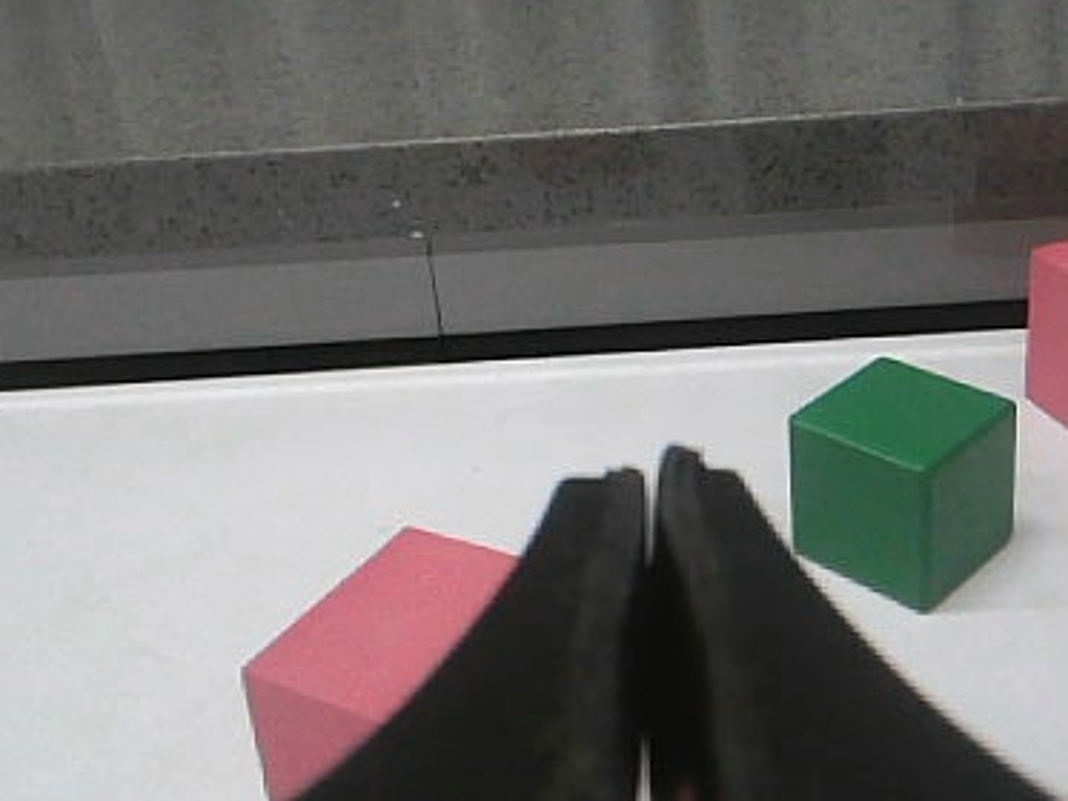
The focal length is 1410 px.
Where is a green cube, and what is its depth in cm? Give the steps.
Pixel: (903, 453)
Edges: (791, 447), (1011, 520)
Span in the image = √((1011 − 791)² + (520 − 447)²) = 232 px
Actual span ≈ 7.1 cm
Distance = focal length × actual span / span in the image = 1410 × 7.1 / 232 = 43.2 cm
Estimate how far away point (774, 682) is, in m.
0.08
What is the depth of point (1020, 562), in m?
0.43
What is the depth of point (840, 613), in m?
0.09
